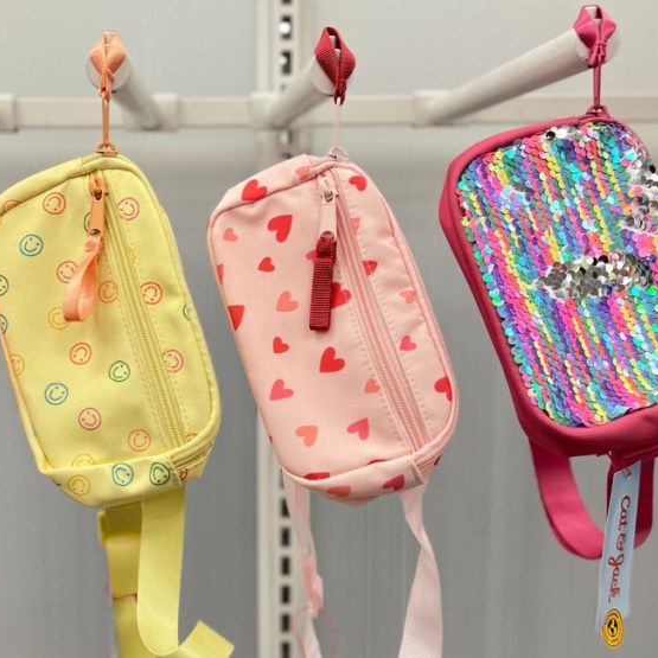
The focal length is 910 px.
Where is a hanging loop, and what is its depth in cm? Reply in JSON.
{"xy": [336, 74], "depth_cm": 45.5}
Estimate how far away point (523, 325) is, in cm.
46.2
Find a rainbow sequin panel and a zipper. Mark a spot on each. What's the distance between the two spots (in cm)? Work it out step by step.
Rainbow sequin panel: pixel (588, 274), depth ≈ 48.3 cm
Zipper: pixel (375, 330), depth ≈ 47.6 cm
Offset in the image plane ≈ 11.8 cm
Depth offset = 48.3 - 47.6 = 0.7 cm
Straight-line distance = sqrt(offset in the image plane^2 + depth offset^2) = sqrt(11.8^2 + 0.7^2) = 11.8 cm
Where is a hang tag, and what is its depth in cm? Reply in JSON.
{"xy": [618, 555], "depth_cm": 48.9}
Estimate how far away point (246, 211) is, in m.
0.49
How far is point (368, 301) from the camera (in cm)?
47.7
